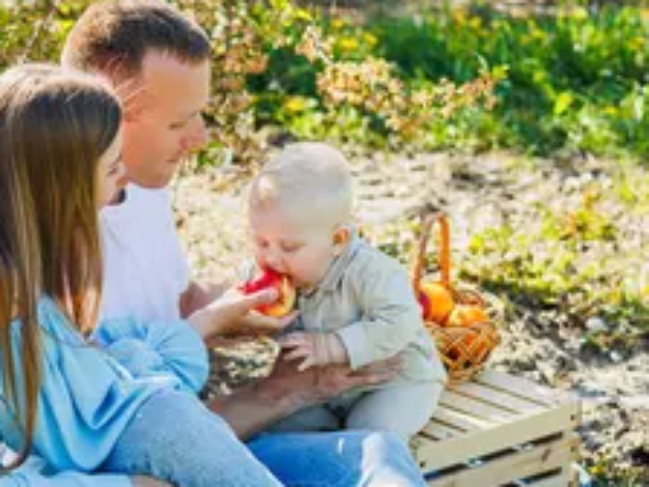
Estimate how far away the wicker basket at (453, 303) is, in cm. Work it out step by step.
Edge pixels: (420, 219), (489, 361)
True size ≈ 33.2 cm
Size in the image = √((489 - 420)² + (361 - 219)²) = 158 px
Focal length ≈ 1950 px
Distance from the camera = focal length · true size / size in the image = 1950 · 33.2 / 158 = 409.7 cm
